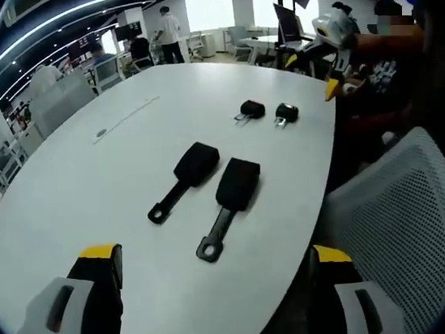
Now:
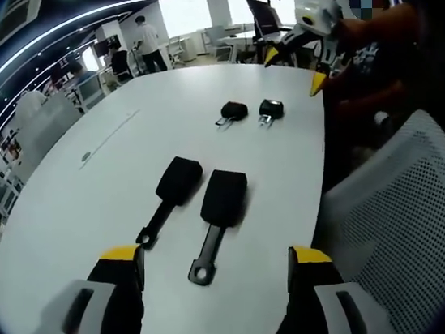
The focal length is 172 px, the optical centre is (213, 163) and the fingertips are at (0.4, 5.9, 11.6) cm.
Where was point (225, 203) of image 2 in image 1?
[238, 189]
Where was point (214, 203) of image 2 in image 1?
[228, 188]
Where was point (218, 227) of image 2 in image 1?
[229, 210]
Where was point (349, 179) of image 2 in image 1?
[351, 183]
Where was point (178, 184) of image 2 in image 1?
[196, 167]
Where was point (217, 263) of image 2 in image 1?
[225, 242]
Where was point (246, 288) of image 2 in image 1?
[249, 268]
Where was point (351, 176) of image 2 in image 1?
[352, 180]
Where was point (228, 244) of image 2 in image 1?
[237, 226]
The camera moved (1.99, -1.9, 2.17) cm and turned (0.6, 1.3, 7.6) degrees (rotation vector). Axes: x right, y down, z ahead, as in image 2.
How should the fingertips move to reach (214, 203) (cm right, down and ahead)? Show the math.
In image 1: (228, 188)
Lens distortion: too large to triangulate
Estimated depth ≈ 21.3 cm
Right of the camera = (x - centre x) · depth / focal length = (214 - 213) · 21.3 / 172 = 0.1 cm
Down from the camera = (y - centre y) · depth / focal length = (203 - 163) · 21.3 / 172 = 5.0 cm
Offset = (right, down, depth) - fingertips = (0.1, 5.0, 21.3) - (0.4, 5.9, 11.6) = (-0.3, -0.9, 9.7) cm
Between the fingers? no
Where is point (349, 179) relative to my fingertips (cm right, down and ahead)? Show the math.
In image 1: (351, 183)
Lens distortion: too large to triangulate
Estimated depth ≈ 17.7 cm
Right of the camera ≈ 18.4 cm
Down from the camera ≈ 2.2 cm
Offset = (right, down, depth) - fingertips = (18.4, 2.2, 17.7) - (0.4, 5.9, 11.6) = (18.0, -3.7, 6.1) cm
Between the fingers? no
